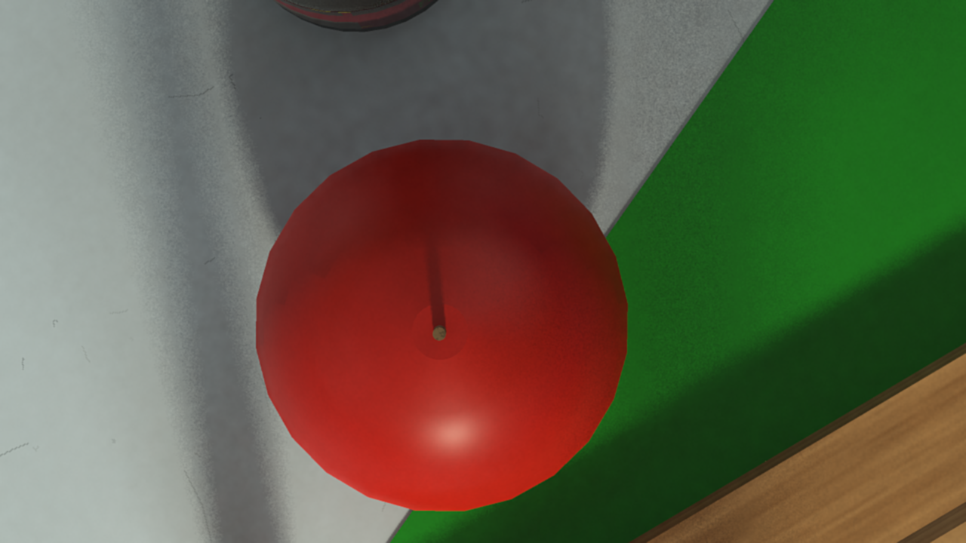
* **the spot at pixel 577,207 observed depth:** 67 centimetres
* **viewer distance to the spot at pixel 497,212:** 65 centimetres
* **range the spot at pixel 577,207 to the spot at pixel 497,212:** 2 centimetres
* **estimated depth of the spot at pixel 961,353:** 70 centimetres
